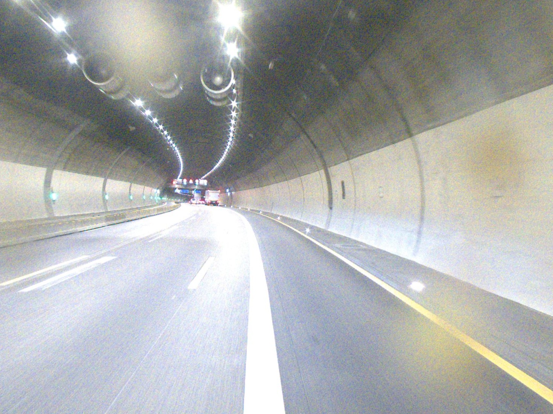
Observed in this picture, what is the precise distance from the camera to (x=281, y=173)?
193 ft

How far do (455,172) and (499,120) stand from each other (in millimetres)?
2860

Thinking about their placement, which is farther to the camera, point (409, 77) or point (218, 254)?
point (218, 254)

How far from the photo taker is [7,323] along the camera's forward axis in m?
7.95

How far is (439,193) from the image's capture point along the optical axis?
49.5 feet

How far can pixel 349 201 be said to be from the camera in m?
27.9

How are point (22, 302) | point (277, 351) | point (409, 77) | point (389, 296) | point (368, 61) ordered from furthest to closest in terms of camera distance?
1. point (368, 61)
2. point (409, 77)
3. point (389, 296)
4. point (22, 302)
5. point (277, 351)

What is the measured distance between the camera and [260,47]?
80.8 ft

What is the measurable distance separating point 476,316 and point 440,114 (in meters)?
6.44

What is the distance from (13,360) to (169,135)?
6359 cm

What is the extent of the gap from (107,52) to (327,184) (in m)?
12.9

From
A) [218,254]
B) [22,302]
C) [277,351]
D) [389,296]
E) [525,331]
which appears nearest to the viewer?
[277,351]

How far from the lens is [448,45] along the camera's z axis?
454 inches

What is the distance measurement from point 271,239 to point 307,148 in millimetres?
12961

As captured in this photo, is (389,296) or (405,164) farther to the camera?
(405,164)

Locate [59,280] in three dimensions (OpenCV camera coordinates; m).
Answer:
(-4.03, 1.30, 12.24)

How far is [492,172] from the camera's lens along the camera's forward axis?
1173 cm

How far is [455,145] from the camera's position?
13563 mm

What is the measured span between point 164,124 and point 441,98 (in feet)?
159

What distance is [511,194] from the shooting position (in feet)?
36.0

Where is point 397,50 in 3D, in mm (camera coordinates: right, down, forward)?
(2594, -3193, 14041)

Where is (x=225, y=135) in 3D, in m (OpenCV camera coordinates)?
(-5.23, -7.05, 68.06)

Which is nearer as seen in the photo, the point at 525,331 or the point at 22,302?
the point at 525,331
